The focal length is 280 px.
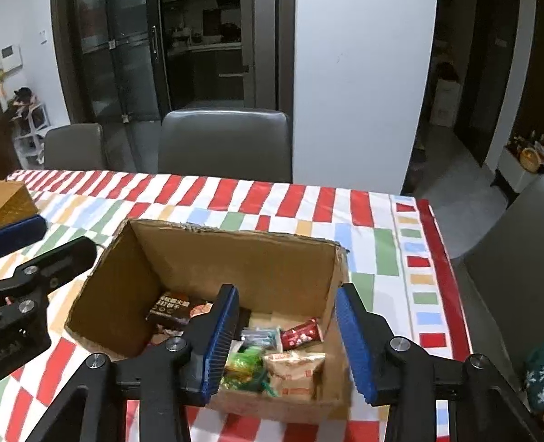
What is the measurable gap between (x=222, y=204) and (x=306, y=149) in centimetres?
91.1

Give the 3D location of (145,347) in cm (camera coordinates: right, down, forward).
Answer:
(-16.8, 16.5, 31.4)

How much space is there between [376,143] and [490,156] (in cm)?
164.4

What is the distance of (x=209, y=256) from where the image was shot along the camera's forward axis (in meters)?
0.294

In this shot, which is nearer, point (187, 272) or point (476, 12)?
point (187, 272)

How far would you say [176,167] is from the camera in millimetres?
732

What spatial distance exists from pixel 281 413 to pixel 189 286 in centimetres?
20.3

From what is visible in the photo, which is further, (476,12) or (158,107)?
(476,12)

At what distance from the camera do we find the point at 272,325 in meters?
0.341

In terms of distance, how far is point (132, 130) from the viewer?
5.387 feet

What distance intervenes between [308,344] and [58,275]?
28.0 cm

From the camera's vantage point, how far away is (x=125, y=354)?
10.69 inches

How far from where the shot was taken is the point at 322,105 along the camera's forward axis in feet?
3.907

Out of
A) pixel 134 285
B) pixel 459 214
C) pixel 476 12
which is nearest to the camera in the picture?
pixel 134 285

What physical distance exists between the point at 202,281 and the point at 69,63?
195.8 centimetres

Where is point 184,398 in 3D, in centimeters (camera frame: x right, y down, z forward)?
(-2.6, 5.1, 6.7)

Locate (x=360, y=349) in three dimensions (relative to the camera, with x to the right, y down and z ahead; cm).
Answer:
(2.9, 4.3, 8.3)

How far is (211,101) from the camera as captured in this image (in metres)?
3.199

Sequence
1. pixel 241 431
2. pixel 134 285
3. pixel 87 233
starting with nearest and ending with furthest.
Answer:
pixel 241 431
pixel 134 285
pixel 87 233

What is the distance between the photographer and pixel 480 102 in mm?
2094

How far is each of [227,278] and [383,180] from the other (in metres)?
1.262

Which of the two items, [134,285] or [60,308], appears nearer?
[134,285]

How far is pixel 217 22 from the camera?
2850 mm
